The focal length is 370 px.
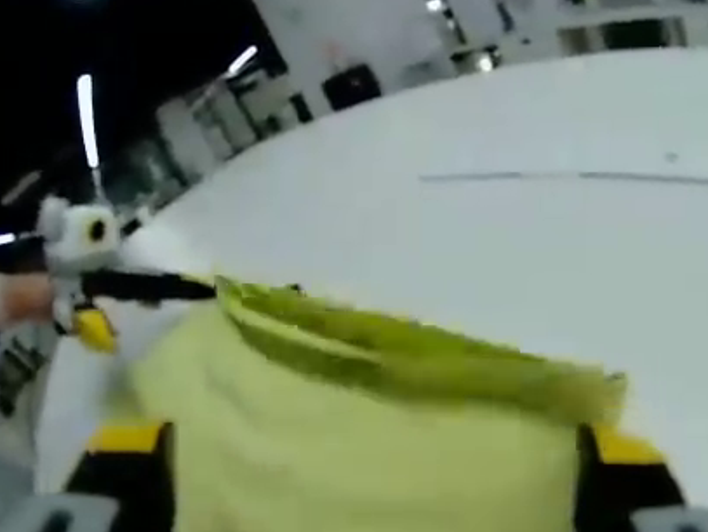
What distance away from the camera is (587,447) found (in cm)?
7.9

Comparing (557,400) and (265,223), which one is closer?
(557,400)

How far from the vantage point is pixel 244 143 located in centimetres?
531.5

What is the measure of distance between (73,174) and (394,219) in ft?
18.014

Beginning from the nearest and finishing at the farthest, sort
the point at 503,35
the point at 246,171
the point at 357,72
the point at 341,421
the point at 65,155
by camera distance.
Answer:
the point at 341,421 → the point at 246,171 → the point at 503,35 → the point at 357,72 → the point at 65,155

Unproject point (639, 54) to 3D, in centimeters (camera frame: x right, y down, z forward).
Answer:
(56.5, -42.2, 46.7)

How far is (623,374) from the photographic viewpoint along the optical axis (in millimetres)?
116

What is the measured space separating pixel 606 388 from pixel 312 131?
120.3 centimetres

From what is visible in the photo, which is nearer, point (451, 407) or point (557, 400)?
point (557, 400)

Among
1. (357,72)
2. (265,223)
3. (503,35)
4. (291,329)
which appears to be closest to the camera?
(291,329)

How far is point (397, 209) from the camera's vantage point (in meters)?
0.348

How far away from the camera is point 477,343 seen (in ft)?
0.542

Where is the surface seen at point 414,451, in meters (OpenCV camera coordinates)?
(0.024, 0.077, 0.136)

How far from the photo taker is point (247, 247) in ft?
1.530

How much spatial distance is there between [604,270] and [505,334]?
2.71 inches

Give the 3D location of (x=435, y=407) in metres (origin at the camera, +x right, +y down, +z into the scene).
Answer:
(0.036, 0.063, 0.150)

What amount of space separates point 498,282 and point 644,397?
11.2cm

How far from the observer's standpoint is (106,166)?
418.6cm

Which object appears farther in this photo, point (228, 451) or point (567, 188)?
point (567, 188)

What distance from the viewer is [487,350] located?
0.524 feet

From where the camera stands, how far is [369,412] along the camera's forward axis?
164 mm

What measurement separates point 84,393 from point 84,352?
6.58 inches

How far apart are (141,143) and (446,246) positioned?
5.476 meters
